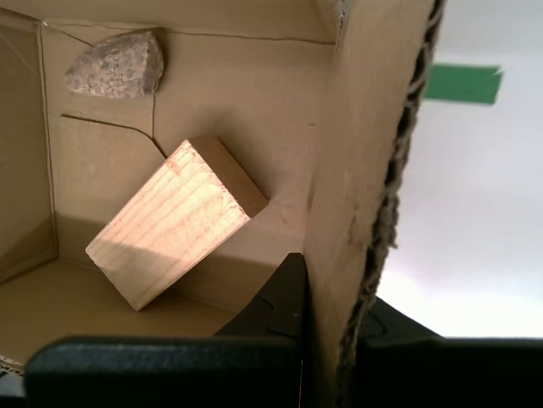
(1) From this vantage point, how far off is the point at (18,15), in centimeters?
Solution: Its depth is about 23.5 centimeters.
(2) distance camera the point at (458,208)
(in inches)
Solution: Maybe 8.2 inches.
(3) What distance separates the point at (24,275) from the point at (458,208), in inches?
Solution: My estimate is 13.1 inches.
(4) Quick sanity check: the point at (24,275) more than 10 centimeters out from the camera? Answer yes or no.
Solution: Yes
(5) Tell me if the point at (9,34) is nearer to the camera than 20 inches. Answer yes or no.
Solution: Yes
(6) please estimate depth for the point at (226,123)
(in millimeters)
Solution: About 229 millimeters from the camera.
